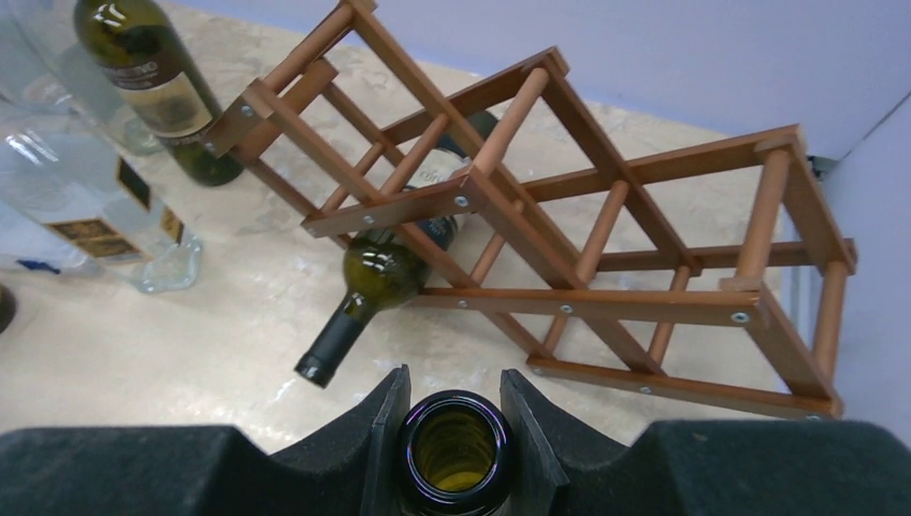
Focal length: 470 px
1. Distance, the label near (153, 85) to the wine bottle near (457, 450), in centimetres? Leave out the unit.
46.6
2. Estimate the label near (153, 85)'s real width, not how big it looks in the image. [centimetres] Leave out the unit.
5.9
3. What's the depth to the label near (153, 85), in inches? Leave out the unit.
16.7
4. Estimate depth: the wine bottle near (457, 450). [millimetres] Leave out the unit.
120
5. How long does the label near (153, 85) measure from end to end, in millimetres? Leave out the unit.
87
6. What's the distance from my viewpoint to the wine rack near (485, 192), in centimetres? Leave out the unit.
25.6
